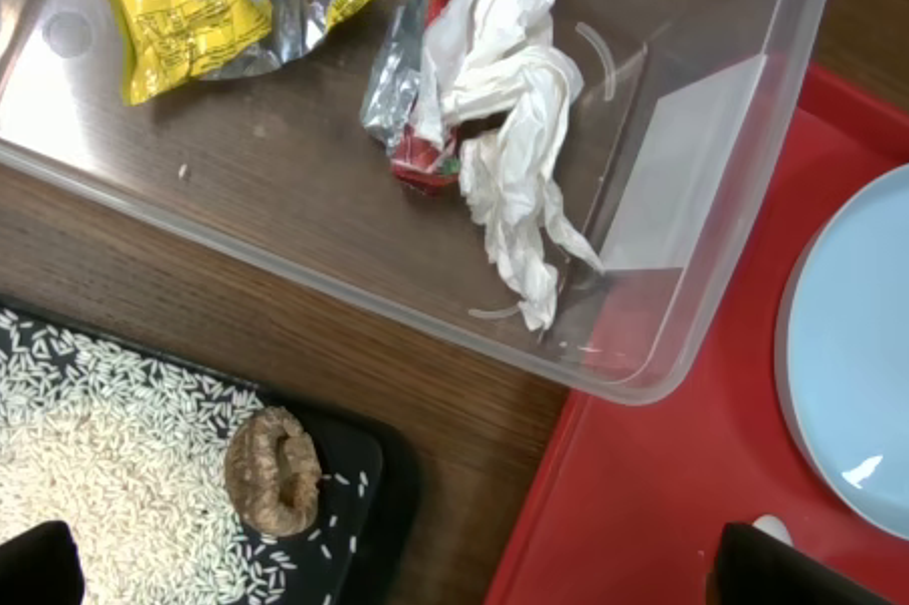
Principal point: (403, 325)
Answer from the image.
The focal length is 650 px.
Q: Output the position of the yellow wrapper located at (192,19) minus the position of the fingertips, along camera axes x right, y down, z forward, in centimetres.
A: (-8.0, -15.3, 15.6)
